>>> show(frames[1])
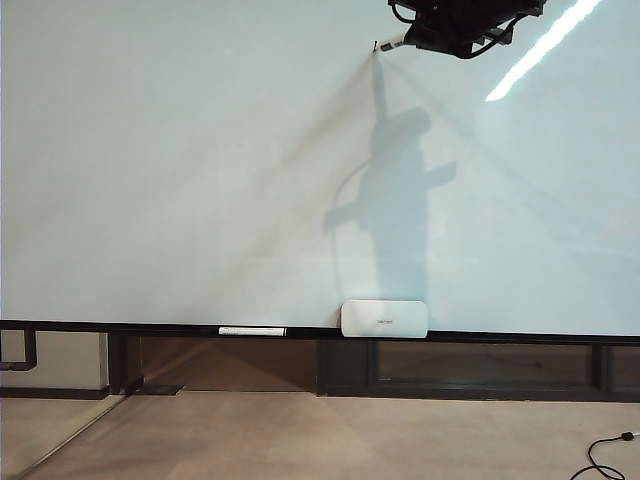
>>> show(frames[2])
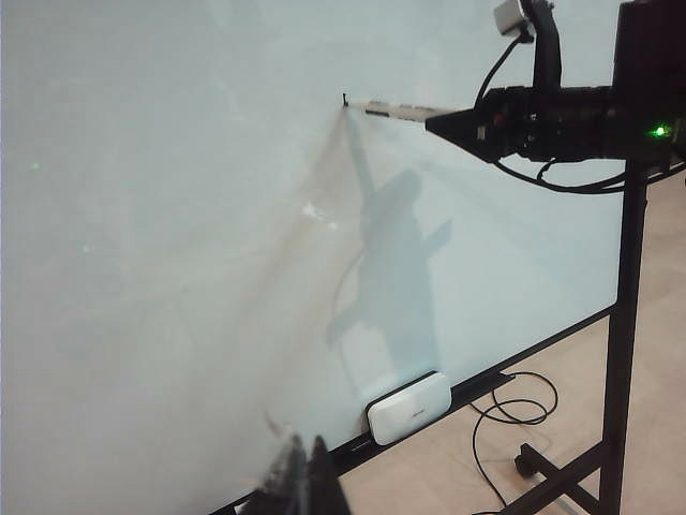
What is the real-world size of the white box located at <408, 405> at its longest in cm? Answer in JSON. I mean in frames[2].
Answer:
{"estimate_cm": 13}
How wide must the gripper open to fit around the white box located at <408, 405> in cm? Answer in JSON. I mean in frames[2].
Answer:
{"estimate_cm": 7}
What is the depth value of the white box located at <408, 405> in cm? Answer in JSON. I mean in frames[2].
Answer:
{"estimate_cm": 67}
